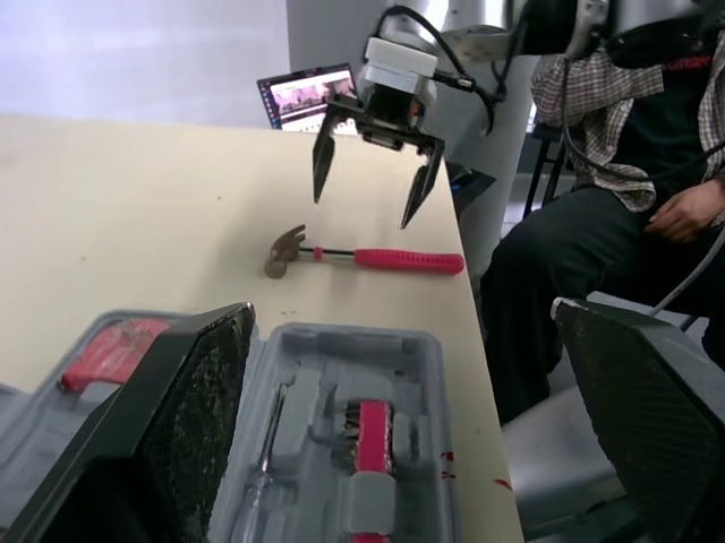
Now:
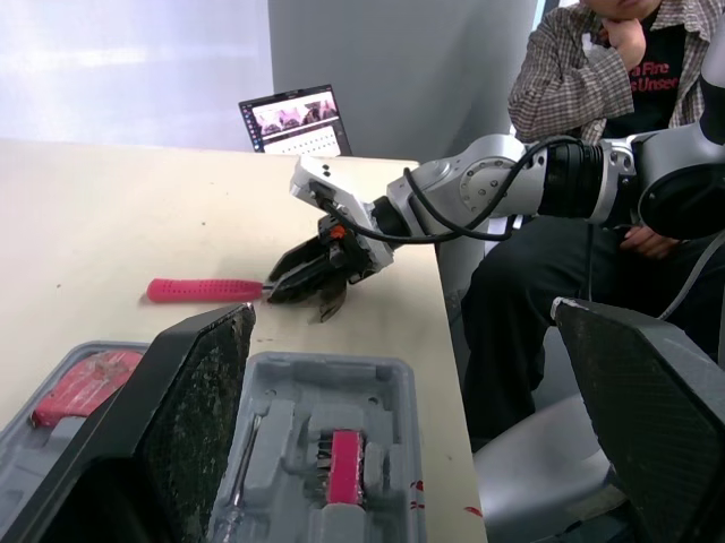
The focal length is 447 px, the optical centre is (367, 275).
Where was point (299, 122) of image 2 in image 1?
[317, 101]
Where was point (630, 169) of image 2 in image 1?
moved
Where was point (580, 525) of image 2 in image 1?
[603, 506]
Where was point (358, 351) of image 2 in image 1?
[383, 324]
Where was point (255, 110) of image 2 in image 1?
[273, 88]
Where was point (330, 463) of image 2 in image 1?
[358, 432]
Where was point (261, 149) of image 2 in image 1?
[278, 128]
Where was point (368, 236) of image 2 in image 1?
moved
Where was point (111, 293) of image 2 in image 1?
[134, 264]
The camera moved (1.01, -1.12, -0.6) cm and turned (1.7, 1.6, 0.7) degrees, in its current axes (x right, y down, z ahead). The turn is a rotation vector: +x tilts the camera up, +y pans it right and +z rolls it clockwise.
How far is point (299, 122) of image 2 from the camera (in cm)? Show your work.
In image 1: (317, 101)
Lens distortion: small
Without the rotation = (317, 101) rotated by (-1.7, -1.6, -0.7) degrees = (303, 116)
Disparity in y = 116 - 122 = -6 px, too small to triangulate
Estimated depth ~ 101.4 cm
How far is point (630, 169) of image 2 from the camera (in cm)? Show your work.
In image 1: it moved, so can't triangulate
Estimated depth ~ 31.3 cm
